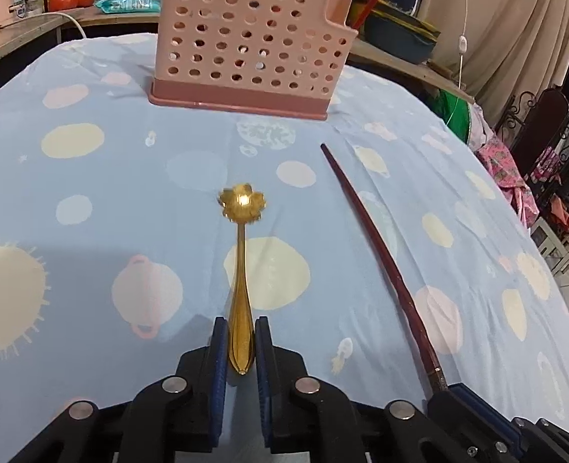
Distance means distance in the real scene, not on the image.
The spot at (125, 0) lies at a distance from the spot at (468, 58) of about 1351 mm.
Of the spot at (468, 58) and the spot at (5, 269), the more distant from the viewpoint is the spot at (468, 58).
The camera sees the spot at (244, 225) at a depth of 179 mm.
